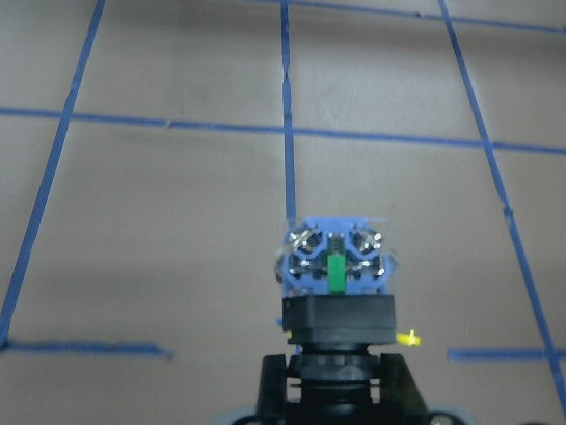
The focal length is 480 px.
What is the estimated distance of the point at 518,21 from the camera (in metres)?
0.736

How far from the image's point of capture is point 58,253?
0.445 m

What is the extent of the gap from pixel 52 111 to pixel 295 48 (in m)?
0.308

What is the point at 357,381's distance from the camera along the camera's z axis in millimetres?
137

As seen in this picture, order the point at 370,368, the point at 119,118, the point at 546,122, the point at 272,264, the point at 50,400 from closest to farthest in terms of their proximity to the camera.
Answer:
the point at 370,368
the point at 50,400
the point at 272,264
the point at 119,118
the point at 546,122

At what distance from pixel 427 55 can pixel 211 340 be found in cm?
48.8

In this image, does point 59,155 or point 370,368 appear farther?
point 59,155

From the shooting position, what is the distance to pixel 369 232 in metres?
0.154

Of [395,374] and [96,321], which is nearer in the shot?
[395,374]

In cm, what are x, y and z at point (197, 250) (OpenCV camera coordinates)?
(-8.2, 3.7, 46.4)

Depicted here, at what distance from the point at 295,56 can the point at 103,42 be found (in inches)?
9.45

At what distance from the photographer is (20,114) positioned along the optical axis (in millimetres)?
523

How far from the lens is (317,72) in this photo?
0.618 metres

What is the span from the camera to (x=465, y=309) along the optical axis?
465mm

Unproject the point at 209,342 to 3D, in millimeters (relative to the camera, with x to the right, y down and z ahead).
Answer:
(-64, 112, 419)

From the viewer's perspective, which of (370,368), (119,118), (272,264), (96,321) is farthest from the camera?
(119,118)

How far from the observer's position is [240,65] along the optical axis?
1.986 feet

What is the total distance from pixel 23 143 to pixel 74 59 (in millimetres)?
133

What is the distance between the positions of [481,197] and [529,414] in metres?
0.230

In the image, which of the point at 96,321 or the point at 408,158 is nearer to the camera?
the point at 96,321

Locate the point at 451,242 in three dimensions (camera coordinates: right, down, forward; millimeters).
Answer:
(178, 32, 504)

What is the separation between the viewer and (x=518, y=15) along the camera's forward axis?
2.450ft

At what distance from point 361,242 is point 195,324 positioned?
307mm
